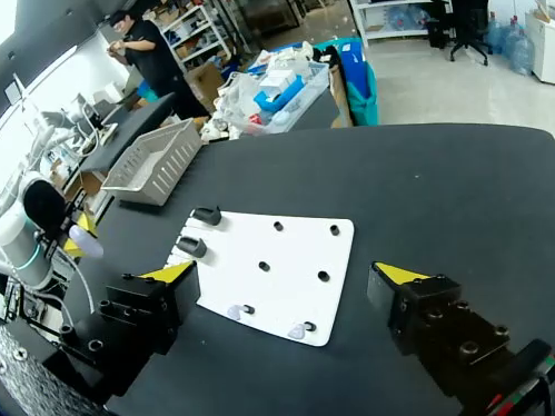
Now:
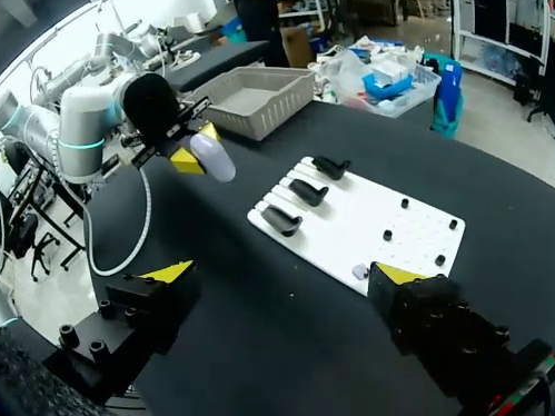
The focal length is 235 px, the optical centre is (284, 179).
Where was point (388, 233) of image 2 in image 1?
[263, 264]
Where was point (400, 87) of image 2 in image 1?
[291, 92]
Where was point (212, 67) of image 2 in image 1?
[131, 135]
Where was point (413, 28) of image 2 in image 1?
[317, 21]
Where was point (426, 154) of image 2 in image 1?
[303, 159]
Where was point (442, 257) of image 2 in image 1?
[323, 273]
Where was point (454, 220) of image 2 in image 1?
[334, 225]
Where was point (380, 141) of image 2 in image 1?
[257, 166]
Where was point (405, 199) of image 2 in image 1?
[277, 222]
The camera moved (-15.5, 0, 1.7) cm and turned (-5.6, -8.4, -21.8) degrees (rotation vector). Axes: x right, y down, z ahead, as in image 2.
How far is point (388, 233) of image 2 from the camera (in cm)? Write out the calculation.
Same point in image 1: (263, 264)
Lens distortion: too large to triangulate
Estimated depth ≈ 28.0 cm
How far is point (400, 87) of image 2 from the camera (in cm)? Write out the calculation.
Same point in image 1: (291, 92)
Lens distortion: too large to triangulate
Estimated depth ≈ 71.7 cm
